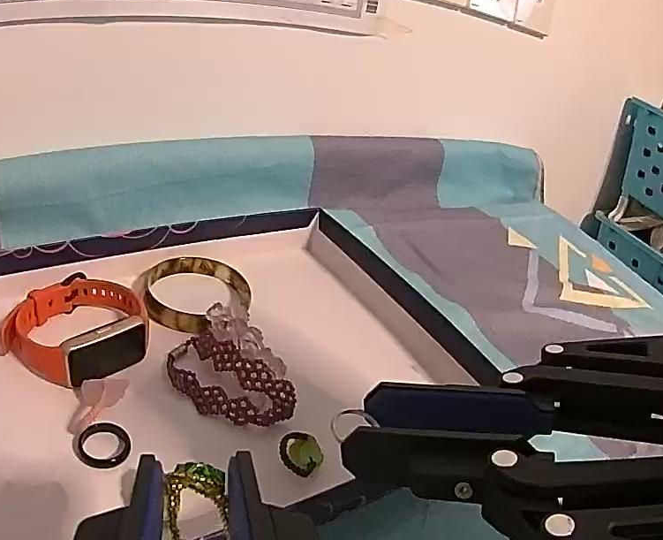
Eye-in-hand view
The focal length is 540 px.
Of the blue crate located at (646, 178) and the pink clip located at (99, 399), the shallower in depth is the pink clip.
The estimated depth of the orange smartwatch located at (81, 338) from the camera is twenty-two centimetres.
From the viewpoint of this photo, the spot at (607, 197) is ninety-one centimetres away.
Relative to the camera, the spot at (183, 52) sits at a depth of thirty-six centimetres.
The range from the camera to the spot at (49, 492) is seventeen centimetres.
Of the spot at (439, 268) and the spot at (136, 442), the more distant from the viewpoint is the spot at (439, 268).
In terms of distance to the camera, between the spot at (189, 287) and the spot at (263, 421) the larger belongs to the spot at (189, 287).
